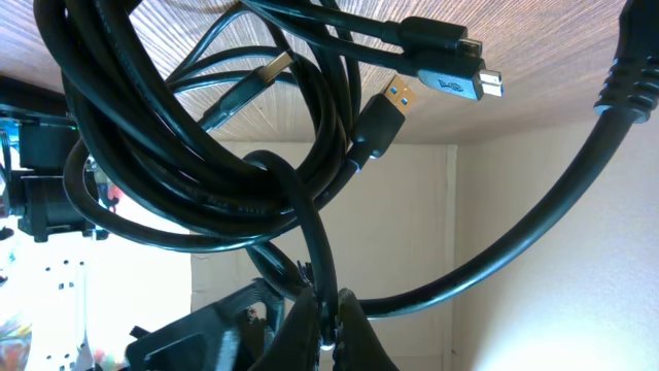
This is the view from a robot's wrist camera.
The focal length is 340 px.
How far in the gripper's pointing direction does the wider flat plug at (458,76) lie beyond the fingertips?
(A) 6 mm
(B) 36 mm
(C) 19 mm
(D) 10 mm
(B)
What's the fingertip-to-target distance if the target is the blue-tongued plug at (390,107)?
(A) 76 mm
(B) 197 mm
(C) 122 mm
(A)
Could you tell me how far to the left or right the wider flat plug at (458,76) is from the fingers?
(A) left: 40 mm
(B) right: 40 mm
(B)
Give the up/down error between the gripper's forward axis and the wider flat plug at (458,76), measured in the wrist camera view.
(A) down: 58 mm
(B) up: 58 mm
(B)
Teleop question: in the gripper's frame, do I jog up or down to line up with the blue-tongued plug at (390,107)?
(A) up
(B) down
(A)
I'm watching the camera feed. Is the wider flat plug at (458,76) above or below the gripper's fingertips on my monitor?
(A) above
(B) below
(A)
